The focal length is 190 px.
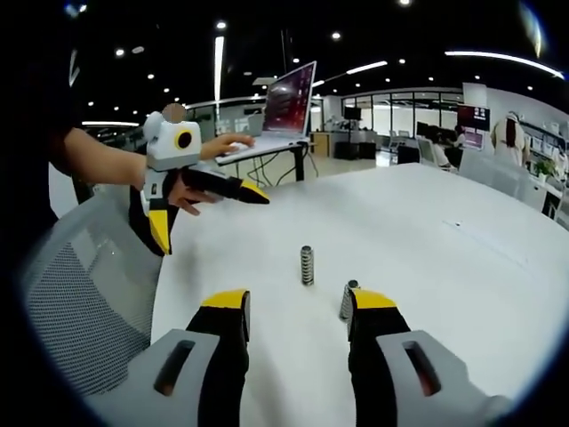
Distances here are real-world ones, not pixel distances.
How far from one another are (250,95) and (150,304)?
19.866ft

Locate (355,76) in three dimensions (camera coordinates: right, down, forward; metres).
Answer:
(1.848, -3.883, 4.270)

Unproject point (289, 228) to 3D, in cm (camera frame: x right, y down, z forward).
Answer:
(-0.5, 3.8, 37.9)

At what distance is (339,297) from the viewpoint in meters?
0.210

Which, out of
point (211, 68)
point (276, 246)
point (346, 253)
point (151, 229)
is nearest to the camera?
point (151, 229)

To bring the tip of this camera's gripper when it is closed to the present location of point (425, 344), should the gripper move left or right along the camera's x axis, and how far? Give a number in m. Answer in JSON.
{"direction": "right", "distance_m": 0.046}

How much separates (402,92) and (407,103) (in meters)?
0.370

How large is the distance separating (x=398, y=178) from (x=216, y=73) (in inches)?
180.93

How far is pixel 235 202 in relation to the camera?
535mm

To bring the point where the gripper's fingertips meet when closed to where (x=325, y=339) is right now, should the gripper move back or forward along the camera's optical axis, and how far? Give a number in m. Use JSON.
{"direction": "forward", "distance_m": 0.033}

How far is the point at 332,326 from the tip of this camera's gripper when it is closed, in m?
0.090

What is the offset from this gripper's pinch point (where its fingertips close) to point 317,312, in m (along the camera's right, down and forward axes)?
(0.026, 0.057, 0.067)

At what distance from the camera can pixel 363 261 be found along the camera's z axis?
26.7 cm

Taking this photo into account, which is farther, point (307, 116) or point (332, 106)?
point (332, 106)

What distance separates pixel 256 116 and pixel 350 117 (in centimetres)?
265.7

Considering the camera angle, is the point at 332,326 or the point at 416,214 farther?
the point at 416,214

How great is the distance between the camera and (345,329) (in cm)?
16.6

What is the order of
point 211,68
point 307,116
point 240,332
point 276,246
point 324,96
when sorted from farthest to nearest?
point 324,96 → point 211,68 → point 307,116 → point 276,246 → point 240,332

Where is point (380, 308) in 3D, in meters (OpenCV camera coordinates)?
(0.044, 0.050, 0.078)

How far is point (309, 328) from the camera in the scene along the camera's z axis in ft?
0.568

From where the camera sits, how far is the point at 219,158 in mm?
434

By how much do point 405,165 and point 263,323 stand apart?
1.028 meters

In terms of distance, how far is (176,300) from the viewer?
0.680 ft

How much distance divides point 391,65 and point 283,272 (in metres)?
5.350

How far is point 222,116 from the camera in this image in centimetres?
478.9

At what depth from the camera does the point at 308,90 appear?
1.468 feet

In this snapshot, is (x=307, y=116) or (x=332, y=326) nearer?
(x=332, y=326)
